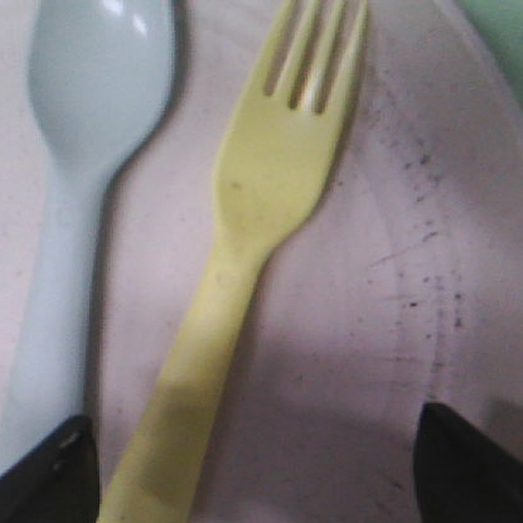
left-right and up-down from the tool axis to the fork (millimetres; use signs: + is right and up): [3, 51]
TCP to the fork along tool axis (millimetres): 47
